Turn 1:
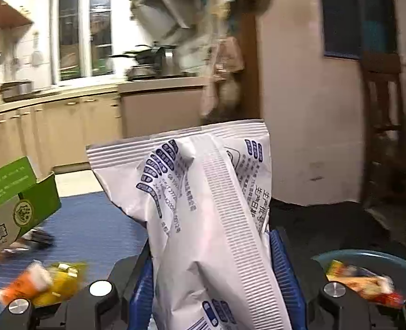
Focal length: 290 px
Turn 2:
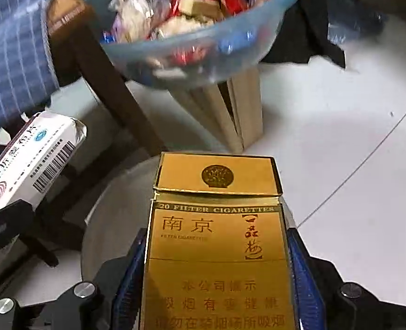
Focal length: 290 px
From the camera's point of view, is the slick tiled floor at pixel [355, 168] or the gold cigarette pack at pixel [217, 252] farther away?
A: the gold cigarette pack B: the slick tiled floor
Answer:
B
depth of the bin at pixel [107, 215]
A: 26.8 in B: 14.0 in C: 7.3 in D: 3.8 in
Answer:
B
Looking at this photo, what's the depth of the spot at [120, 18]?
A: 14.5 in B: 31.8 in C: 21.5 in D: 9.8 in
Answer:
A
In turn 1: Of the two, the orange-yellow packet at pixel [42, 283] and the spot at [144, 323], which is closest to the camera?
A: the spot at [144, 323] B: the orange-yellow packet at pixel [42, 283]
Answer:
A
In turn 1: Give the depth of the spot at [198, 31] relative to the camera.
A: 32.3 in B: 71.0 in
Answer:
B
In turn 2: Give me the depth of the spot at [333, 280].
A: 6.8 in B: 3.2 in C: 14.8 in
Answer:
B
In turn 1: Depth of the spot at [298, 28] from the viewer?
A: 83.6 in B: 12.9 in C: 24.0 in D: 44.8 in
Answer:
D
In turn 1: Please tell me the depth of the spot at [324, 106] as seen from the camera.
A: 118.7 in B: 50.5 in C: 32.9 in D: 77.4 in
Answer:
B
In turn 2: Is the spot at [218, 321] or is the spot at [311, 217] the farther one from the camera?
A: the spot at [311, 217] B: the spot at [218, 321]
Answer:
A
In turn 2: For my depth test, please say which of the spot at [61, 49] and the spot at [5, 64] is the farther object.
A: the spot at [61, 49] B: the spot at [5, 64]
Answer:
A
